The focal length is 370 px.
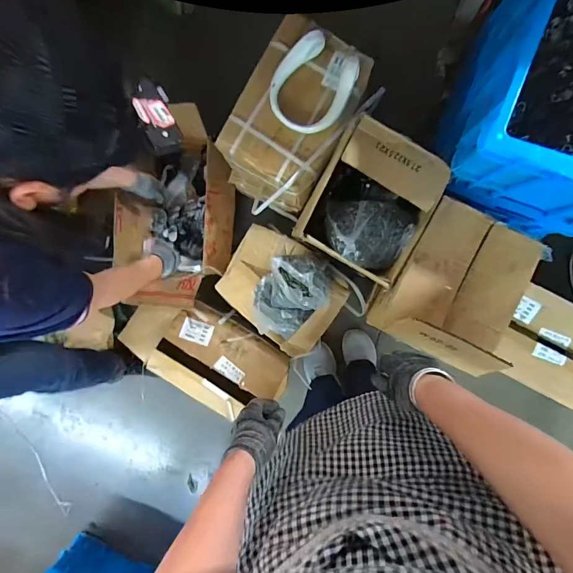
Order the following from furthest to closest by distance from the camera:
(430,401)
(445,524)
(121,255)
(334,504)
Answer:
1. (121,255)
2. (430,401)
3. (334,504)
4. (445,524)

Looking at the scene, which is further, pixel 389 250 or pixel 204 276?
pixel 204 276

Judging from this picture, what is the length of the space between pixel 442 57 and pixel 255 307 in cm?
93.1

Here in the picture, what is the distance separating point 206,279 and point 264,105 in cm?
47.3

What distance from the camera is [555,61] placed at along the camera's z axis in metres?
0.59

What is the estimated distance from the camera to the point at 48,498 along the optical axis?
134.9cm

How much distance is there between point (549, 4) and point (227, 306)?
0.90 m

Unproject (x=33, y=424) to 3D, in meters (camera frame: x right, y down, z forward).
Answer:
(-0.879, 0.480, 1.272)

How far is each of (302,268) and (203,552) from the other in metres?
0.64

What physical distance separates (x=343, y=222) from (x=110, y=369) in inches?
30.29

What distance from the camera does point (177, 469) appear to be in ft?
4.04

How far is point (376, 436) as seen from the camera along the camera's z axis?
53.3cm

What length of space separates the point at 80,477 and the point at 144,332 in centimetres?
75.5

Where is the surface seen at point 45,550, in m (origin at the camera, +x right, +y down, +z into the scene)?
(-0.883, 0.967, 1.341)

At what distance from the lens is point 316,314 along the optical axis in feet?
2.99

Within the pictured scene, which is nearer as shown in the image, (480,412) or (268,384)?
(480,412)

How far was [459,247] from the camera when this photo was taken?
2.587ft

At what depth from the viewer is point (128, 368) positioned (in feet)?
3.63

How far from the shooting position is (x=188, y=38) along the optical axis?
3.834 ft

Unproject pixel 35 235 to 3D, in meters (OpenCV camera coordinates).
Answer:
(-0.295, -0.059, 0.430)

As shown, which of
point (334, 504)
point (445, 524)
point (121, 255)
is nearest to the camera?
point (445, 524)

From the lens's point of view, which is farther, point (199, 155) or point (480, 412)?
point (199, 155)

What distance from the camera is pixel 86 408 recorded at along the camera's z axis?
126.0 centimetres
